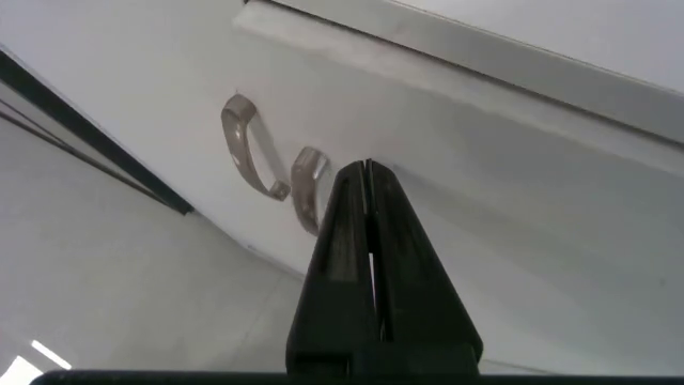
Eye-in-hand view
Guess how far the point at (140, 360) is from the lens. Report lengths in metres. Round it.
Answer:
0.78
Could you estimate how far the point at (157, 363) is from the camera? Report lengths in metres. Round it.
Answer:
0.78
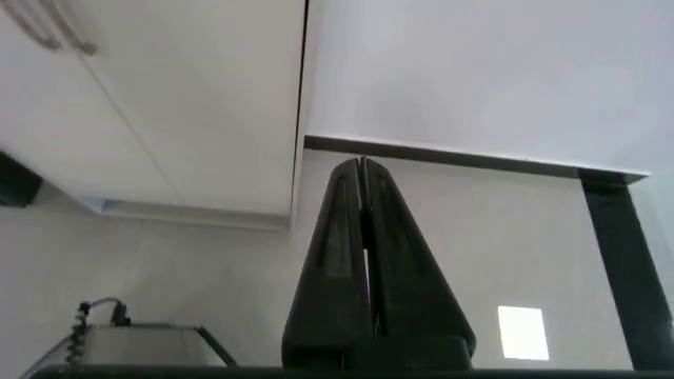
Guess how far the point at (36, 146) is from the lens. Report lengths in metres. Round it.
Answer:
0.68
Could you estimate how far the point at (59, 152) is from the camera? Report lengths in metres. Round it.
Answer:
0.70
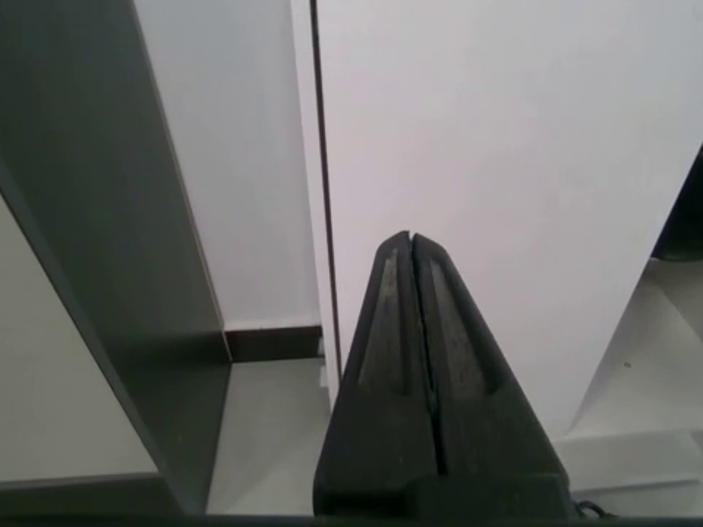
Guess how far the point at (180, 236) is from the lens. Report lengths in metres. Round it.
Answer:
0.59
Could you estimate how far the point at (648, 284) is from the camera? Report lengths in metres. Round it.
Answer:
0.69
